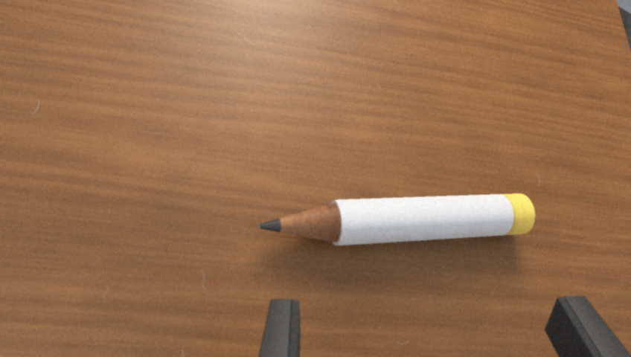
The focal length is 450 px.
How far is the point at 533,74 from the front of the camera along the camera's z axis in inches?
9.40

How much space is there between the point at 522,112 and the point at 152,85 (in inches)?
6.91

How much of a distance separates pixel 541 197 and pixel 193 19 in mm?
178

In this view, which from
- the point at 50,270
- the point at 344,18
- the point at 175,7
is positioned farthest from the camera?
the point at 344,18

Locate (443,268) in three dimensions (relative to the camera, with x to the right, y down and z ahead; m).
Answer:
(0.052, 0.037, 0.185)

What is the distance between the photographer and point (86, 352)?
0.474 ft

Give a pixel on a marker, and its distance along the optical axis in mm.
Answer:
(411, 219), 171 mm

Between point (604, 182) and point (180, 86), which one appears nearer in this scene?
point (180, 86)

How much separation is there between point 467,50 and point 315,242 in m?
0.134

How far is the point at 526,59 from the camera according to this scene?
9.52 inches

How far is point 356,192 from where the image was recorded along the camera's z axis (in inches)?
7.42

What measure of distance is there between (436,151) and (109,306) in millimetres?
146

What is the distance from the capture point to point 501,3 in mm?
253

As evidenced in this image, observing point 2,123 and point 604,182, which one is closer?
point 2,123

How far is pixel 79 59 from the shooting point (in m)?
0.180

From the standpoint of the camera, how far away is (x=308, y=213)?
16.6cm

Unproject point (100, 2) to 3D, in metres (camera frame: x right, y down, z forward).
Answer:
(-0.091, -0.075, 0.192)

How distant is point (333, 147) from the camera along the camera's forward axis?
19.3cm
